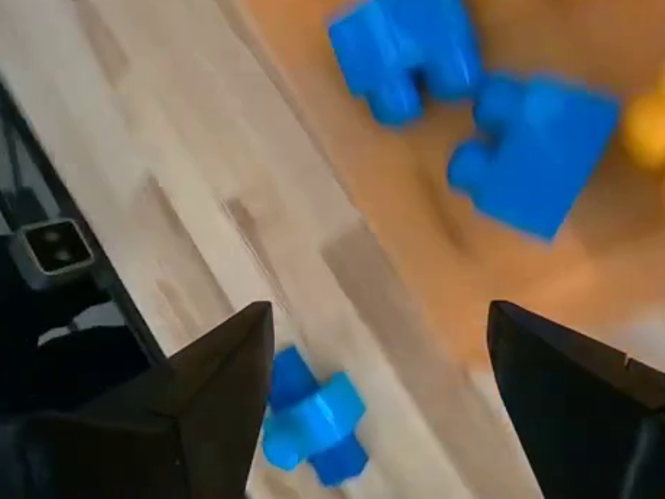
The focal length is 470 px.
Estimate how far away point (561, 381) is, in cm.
7.6
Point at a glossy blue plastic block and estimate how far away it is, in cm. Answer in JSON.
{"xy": [311, 421], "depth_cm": 28.6}
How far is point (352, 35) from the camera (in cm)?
22.3
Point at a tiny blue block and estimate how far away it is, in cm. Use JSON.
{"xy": [405, 38], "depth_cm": 21.3}
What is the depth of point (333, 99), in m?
0.273
